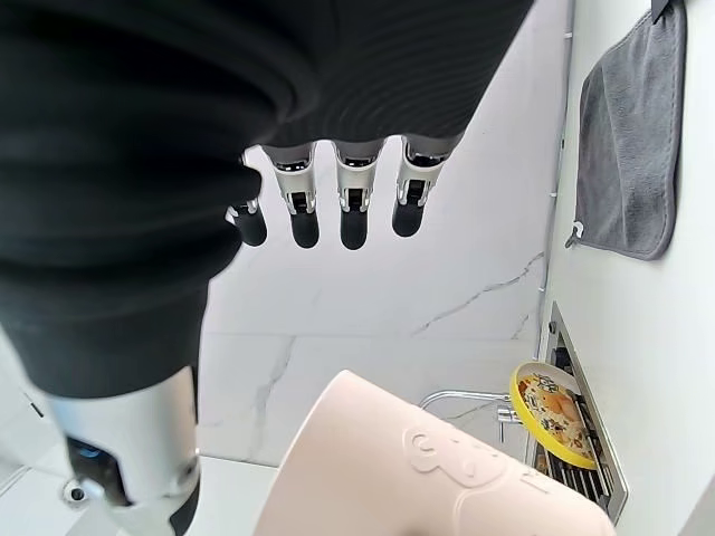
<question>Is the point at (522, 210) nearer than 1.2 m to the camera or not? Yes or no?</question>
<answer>Yes</answer>
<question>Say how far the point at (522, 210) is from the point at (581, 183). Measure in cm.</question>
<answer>Approximately 18.0 cm</answer>
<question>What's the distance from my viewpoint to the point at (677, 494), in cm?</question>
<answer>Approximately 28.5 cm</answer>
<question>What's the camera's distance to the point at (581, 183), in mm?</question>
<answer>Approximately 539 mm</answer>
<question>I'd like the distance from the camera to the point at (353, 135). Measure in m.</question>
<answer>Approximately 0.088 m</answer>
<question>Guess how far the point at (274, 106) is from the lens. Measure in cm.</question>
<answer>Approximately 6.0 cm</answer>
